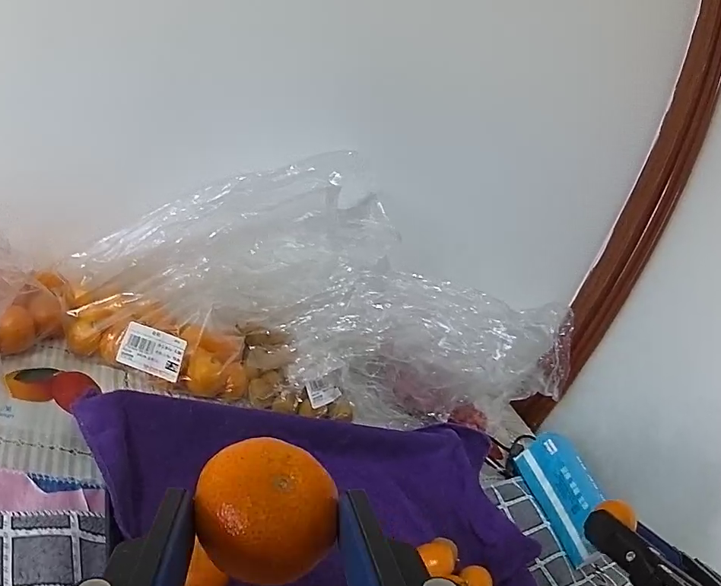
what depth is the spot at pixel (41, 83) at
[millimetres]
I'd estimate 302 mm.

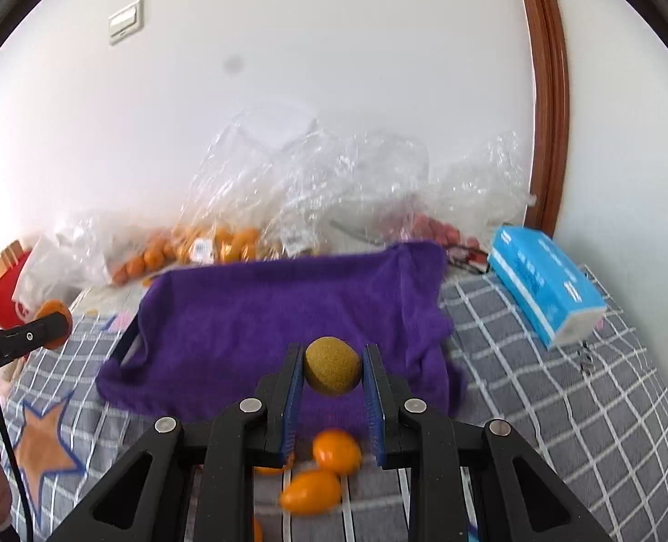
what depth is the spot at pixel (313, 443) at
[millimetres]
I'd estimate 171 mm.

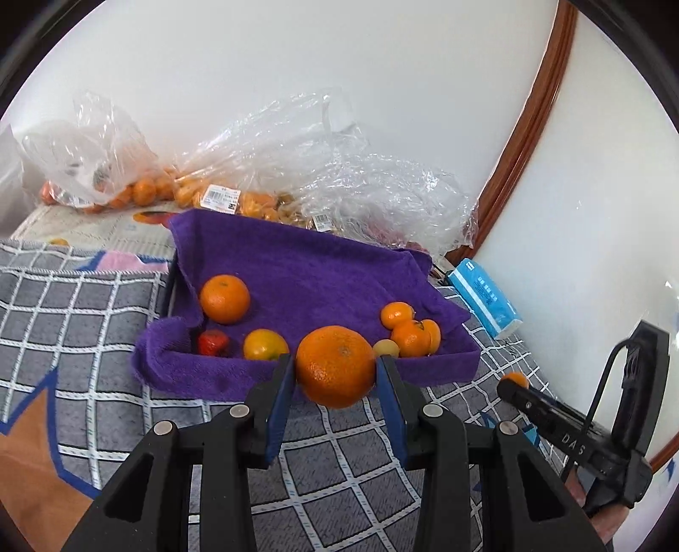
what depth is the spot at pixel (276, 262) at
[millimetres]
I'd estimate 302 mm.

